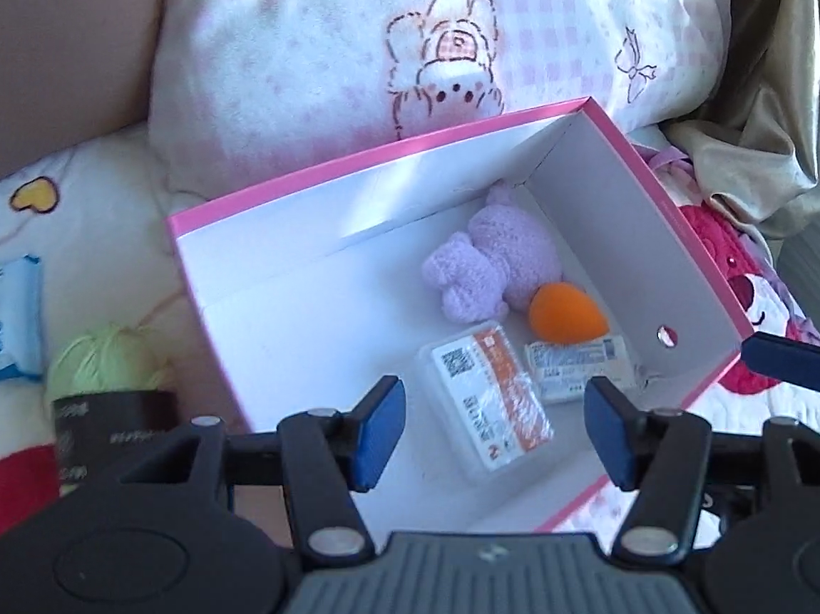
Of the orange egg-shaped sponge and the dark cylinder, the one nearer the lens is the dark cylinder.
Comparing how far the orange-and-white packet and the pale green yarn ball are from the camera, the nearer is the pale green yarn ball.
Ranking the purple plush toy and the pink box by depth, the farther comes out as the purple plush toy.
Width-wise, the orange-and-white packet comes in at 6.1 cm.
